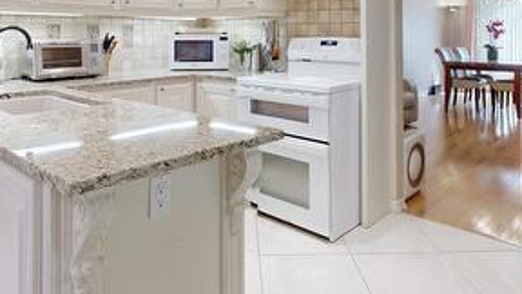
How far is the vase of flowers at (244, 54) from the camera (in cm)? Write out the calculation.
Endpoints: (243, 39), (243, 72)
Physical size ≈ 28.4 cm
Size in pixels = 72 - 39 = 33 px
Focal length ≈ 480 px
Distance from the camera = focal length × physical size / size in pixels = 480 × 28.4 / 33 = 413.1 cm
